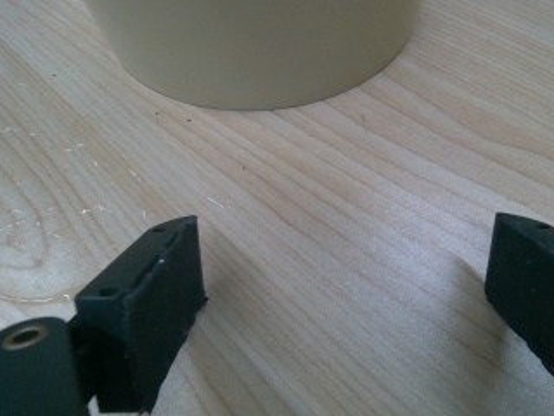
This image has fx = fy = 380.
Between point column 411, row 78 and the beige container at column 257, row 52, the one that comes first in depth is the beige container at column 257, row 52.
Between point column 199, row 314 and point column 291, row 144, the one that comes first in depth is point column 199, row 314.
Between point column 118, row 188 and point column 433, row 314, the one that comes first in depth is point column 433, row 314.
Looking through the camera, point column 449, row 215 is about 110 mm away.
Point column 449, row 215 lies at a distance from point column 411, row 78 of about 59 mm.
